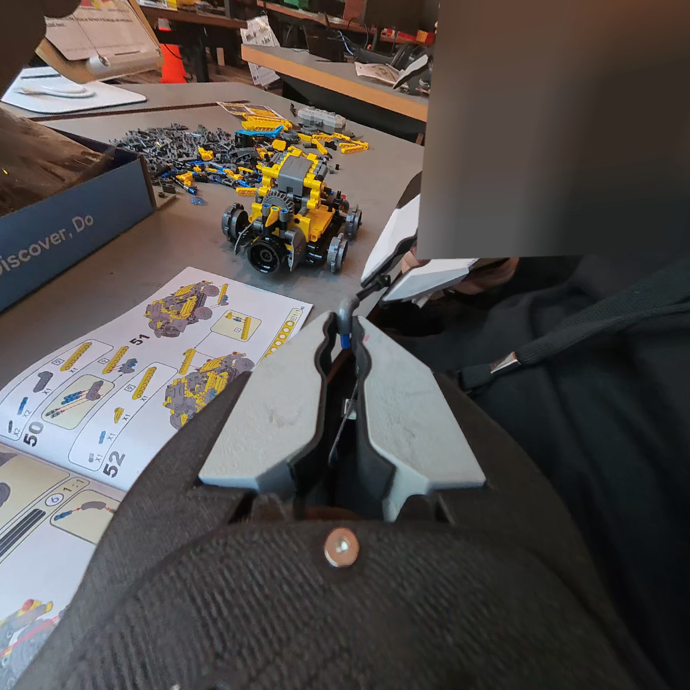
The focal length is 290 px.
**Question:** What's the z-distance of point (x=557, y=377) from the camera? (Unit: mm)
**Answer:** Roughly 169 mm.

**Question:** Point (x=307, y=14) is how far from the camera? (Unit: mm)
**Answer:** Roughly 2711 mm.

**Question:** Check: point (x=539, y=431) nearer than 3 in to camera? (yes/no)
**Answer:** No.

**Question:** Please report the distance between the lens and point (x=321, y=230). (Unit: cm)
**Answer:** Roughly 29.2 cm.

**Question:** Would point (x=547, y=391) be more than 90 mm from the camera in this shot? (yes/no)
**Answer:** Yes.

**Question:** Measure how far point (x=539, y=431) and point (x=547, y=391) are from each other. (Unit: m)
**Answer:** Roughly 0.023 m.

